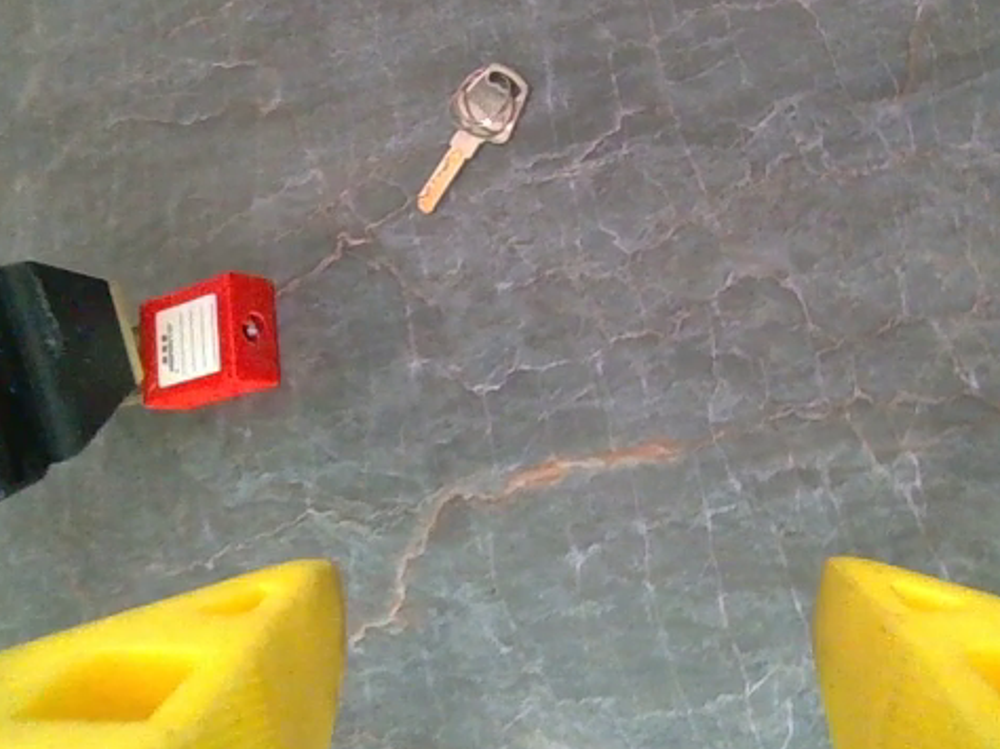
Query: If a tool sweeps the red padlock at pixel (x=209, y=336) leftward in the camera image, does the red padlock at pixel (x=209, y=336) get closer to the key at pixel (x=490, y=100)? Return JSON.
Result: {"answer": "no"}
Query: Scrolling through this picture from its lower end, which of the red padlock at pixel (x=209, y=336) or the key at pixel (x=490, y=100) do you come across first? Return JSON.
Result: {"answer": "the red padlock"}
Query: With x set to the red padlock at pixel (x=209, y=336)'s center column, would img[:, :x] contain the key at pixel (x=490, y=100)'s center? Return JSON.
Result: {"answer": "no"}
